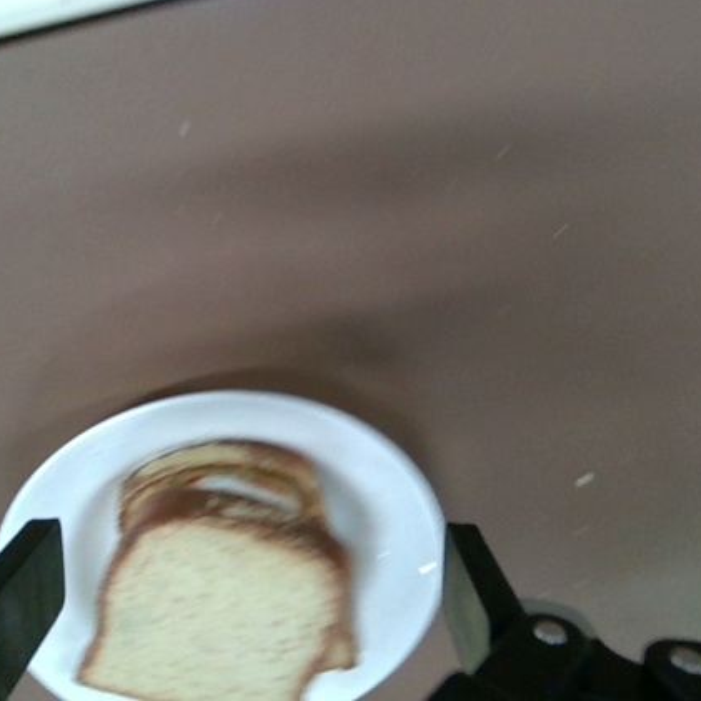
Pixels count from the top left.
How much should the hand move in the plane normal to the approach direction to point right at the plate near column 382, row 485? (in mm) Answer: Aligning the claw with the plate near column 382, row 485 in the end effector's frame takes 51 millimeters to the right and 47 millimeters down.
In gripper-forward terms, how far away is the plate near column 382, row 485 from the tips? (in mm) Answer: To be level with the plate near column 382, row 485, the gripper must still advance 148 millimeters.
